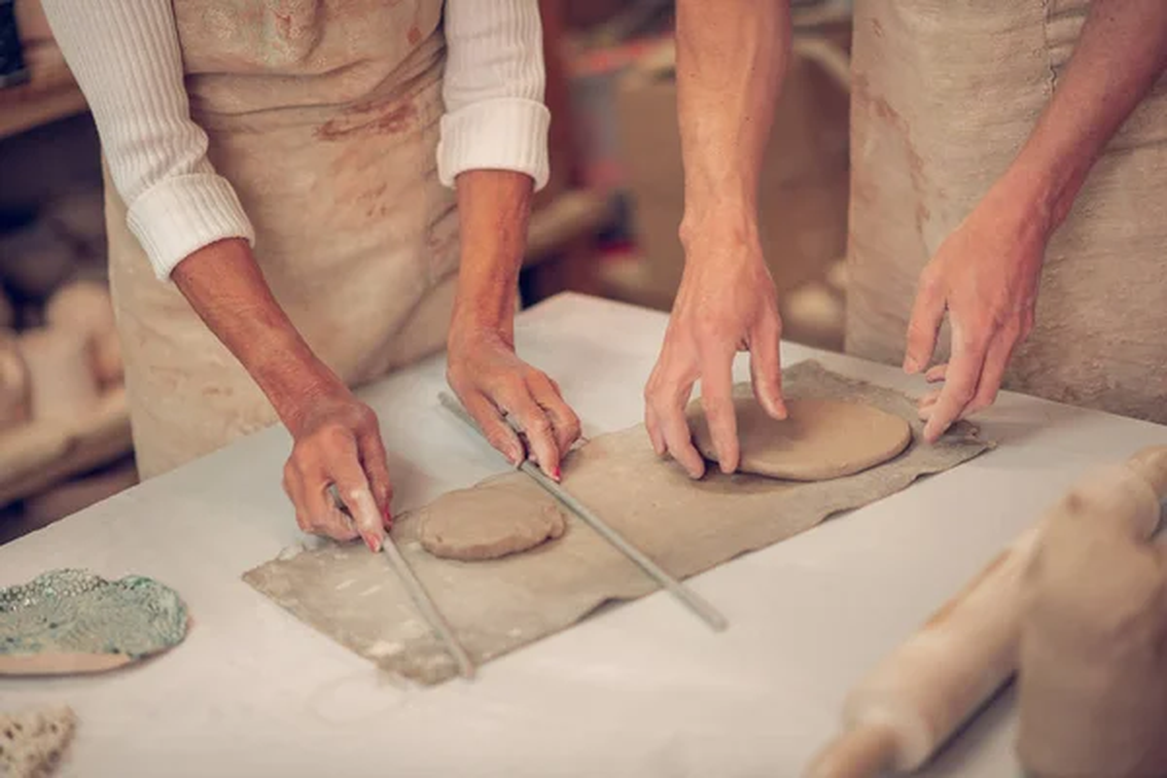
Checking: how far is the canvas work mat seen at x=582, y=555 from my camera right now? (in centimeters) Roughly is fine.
It's about 139 centimeters away.

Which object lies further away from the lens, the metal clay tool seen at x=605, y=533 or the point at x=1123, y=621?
The metal clay tool seen at x=605, y=533 is deeper.

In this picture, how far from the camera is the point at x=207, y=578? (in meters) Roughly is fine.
It's about 1.44 meters away.

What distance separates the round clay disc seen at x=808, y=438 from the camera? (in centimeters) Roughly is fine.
Roughly 149 centimeters from the viewpoint.

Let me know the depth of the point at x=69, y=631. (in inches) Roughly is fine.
53 inches.

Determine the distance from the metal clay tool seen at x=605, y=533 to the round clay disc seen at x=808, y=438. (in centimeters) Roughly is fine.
Somewhere around 19 centimeters.

